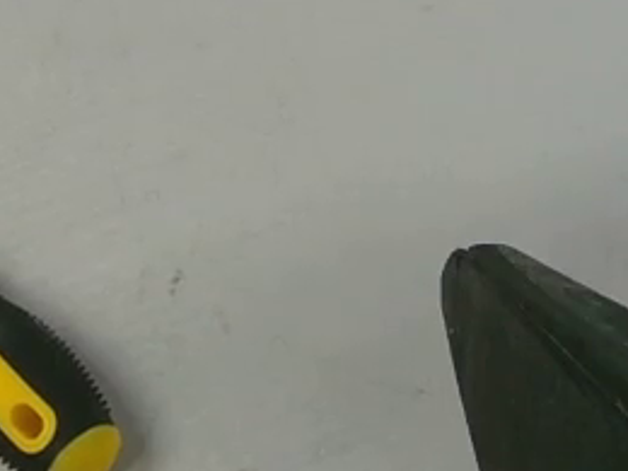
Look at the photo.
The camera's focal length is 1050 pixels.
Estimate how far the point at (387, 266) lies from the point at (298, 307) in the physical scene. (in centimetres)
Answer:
Approx. 2.4 cm.
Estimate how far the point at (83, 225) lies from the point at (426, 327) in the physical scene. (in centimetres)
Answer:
Approx. 9.5 cm.
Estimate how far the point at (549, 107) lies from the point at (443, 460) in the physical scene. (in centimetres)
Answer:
Approx. 9.4 cm.
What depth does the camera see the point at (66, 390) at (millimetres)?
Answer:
Approx. 238 mm.
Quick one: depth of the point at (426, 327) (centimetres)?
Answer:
Approx. 26.0 cm.
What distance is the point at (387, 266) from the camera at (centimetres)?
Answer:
Approx. 26.7 cm.
